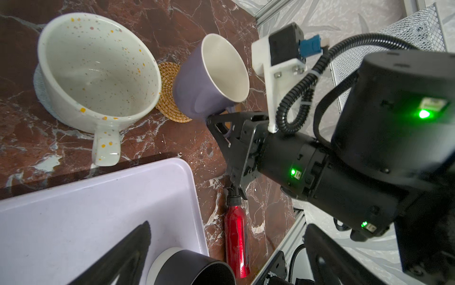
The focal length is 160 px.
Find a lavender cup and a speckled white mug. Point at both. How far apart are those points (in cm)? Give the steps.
Lavender cup: pixel (196, 87), depth ≈ 19.9 cm
Speckled white mug: pixel (102, 77), depth ≈ 21.4 cm
Offset in the image plane ≈ 13.1 cm
Depth offset = 21.4 − 19.9 = 1.5 cm
Straight-line distance = √(offset in the image plane² + depth offset²) = √(13.1² + 1.5²) = 13.2 cm
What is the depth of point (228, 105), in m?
0.207
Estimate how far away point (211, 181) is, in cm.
33.7
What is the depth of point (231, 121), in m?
0.192
